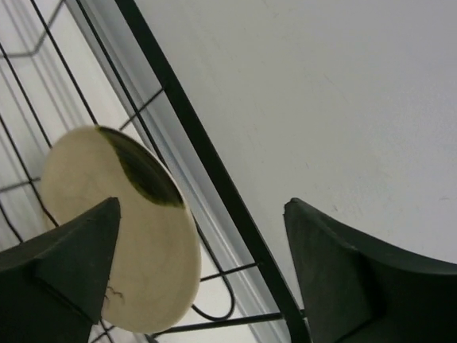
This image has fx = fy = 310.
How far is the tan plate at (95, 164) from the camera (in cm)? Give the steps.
Actual span ≈ 14.3 cm
Edges: (76, 130), (177, 321)
Span in pixels = √((177 - 76)² + (321 - 130)²) = 216 px
Depth = focal length × actual span / span in pixels = 310 × 14.3 / 216 = 20.5 cm
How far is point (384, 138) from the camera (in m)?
0.295
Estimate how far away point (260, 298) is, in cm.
40.3
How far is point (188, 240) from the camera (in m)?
0.191
